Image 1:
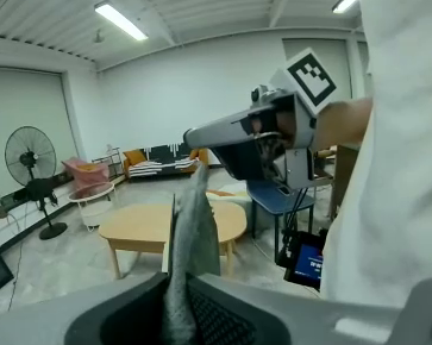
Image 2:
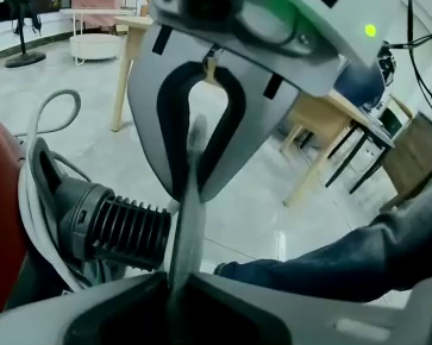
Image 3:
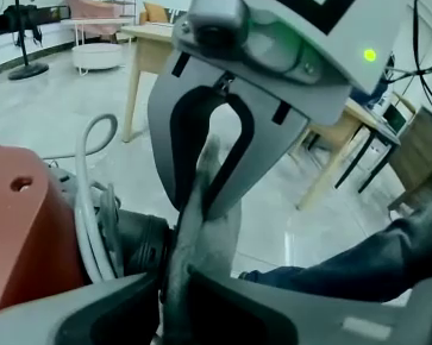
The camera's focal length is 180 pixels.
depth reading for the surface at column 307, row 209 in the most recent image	0.83 metres
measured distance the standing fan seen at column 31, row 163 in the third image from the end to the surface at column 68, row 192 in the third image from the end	1.21 metres
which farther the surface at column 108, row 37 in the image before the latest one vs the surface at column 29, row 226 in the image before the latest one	the surface at column 108, row 37 in the image before the latest one
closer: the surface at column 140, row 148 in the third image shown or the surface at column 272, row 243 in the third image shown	the surface at column 272, row 243 in the third image shown
